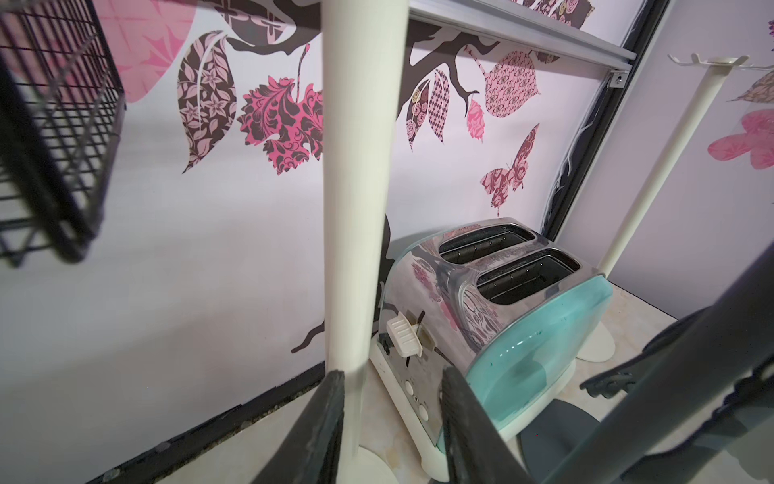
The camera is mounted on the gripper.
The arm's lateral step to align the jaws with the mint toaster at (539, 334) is 132 mm right.
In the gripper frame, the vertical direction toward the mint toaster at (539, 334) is down.
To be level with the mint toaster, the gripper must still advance 111 mm.
